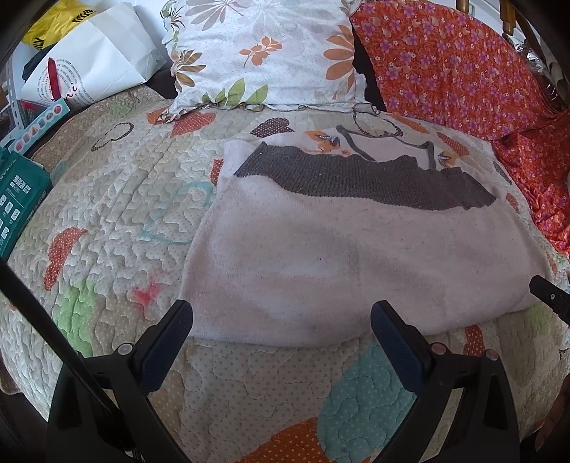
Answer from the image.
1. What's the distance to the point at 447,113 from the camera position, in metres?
Somewhere near 0.395 metres.
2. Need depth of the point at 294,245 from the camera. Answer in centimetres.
The point at 294,245 sits about 17.0 centimetres away.
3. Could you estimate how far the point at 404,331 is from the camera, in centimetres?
Roughly 7.6 centimetres from the viewpoint.
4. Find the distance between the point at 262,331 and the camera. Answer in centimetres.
13.9 centimetres from the camera.
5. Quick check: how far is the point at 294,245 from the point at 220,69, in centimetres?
About 39.4 centimetres.
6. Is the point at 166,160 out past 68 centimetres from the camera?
No.
